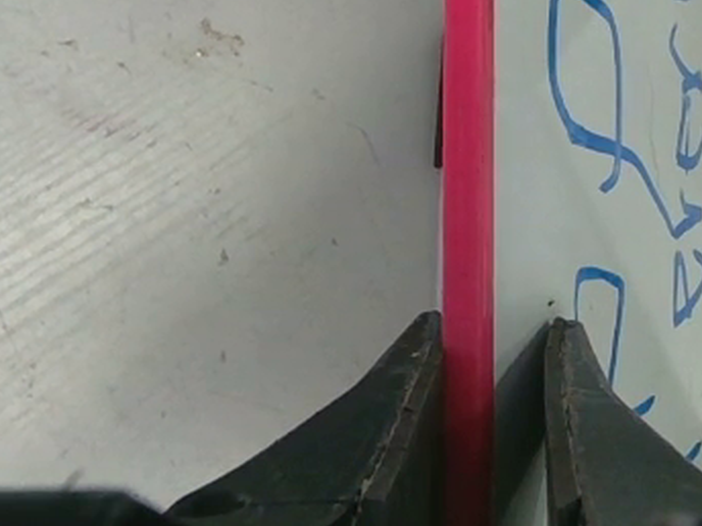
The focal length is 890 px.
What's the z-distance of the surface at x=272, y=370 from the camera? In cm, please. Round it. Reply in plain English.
The surface at x=272, y=370 is at a depth of 32 cm.

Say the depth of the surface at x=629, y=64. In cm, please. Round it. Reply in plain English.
The distance between the lens and the surface at x=629, y=64 is 18 cm.

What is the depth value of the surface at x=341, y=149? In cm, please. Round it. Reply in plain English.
The camera is separated from the surface at x=341, y=149 by 32 cm.

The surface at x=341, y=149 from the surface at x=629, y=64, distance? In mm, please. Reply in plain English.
A string stretched from the surface at x=341, y=149 to the surface at x=629, y=64 would measure 158 mm.

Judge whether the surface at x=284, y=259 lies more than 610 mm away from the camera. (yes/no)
No.

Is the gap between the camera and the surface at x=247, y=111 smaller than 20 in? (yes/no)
Yes.

